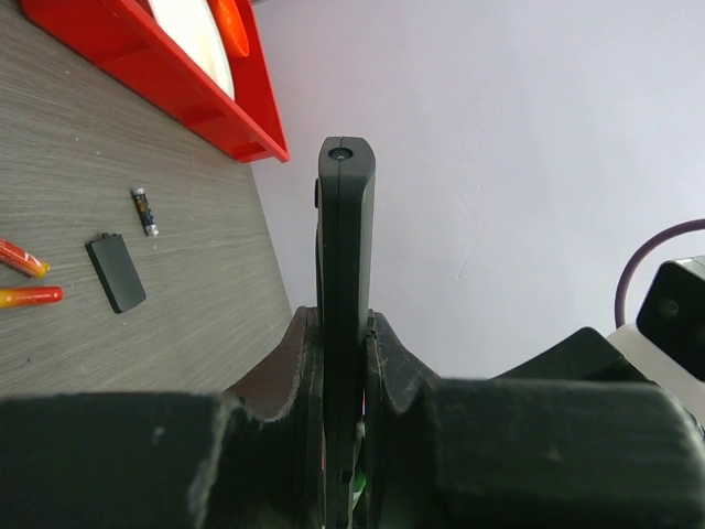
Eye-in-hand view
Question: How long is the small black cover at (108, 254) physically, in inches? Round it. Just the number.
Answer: 2

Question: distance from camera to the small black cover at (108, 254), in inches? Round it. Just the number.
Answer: 13

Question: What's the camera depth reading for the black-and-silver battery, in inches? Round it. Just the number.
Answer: 15

